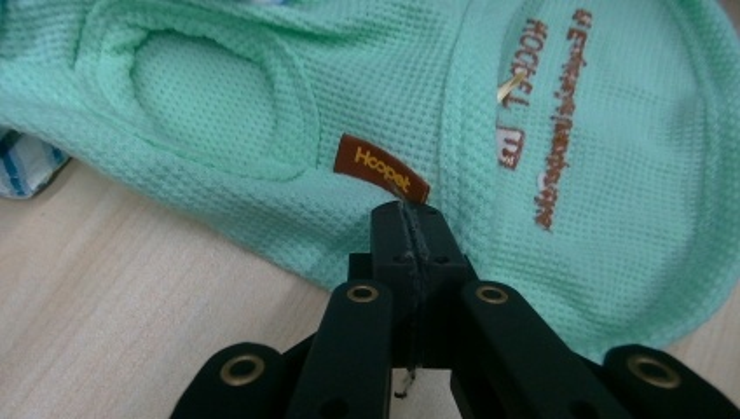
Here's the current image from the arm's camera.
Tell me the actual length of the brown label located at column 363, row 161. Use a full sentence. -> End to end, the brown label located at column 363, row 161 spans about 25 mm.
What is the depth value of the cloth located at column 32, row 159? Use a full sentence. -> In camera coordinates, the cloth located at column 32, row 159 has a depth of 115 mm.
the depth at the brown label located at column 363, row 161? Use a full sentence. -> The camera sees the brown label located at column 363, row 161 at a depth of 100 mm.
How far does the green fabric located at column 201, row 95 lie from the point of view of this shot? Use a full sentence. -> Looking through the camera, the green fabric located at column 201, row 95 is about 106 mm away.
